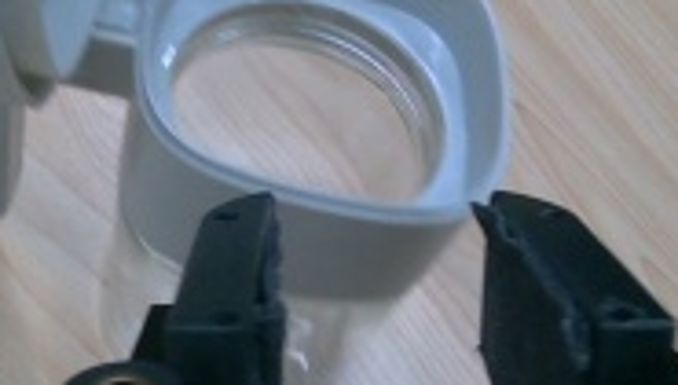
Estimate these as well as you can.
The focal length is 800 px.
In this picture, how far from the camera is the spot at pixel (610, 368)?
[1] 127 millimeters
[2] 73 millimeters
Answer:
2
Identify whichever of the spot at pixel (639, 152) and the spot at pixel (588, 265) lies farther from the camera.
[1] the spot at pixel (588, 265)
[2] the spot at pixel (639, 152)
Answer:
2
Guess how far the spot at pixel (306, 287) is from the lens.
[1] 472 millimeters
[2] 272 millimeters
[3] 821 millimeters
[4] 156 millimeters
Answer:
4
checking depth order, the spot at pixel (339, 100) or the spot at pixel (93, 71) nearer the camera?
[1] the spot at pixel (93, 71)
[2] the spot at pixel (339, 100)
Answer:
1
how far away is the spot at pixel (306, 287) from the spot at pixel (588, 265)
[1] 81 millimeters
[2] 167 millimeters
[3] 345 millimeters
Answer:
1
